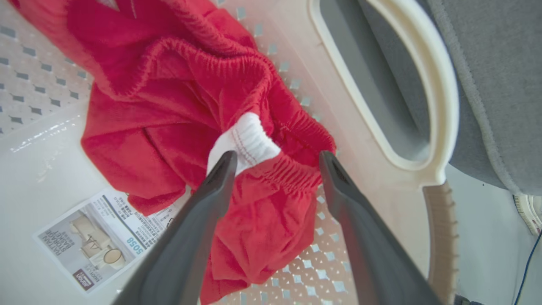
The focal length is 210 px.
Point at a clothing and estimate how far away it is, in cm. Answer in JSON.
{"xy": [178, 110], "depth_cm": 13.1}
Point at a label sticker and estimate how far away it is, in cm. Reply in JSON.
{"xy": [98, 241], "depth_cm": 13.8}
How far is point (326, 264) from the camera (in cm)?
12.7
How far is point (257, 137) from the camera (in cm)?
9.1
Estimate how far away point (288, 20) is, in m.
0.100
